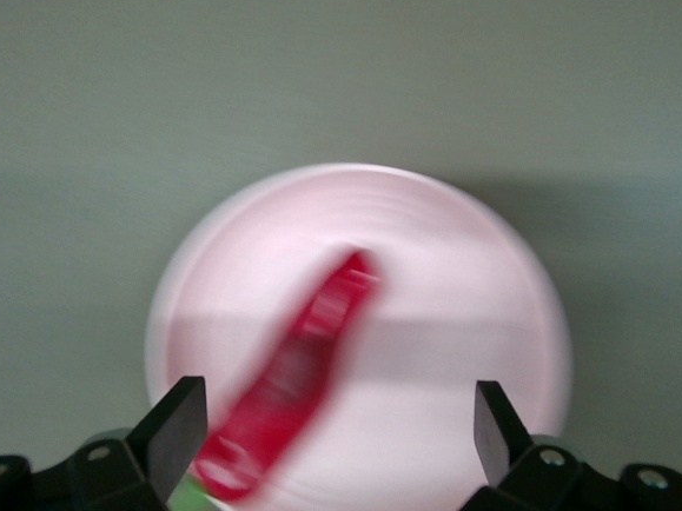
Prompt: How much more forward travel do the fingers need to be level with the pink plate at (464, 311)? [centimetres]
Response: 7.0 cm

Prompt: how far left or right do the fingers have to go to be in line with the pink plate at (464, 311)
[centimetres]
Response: 5.8 cm right

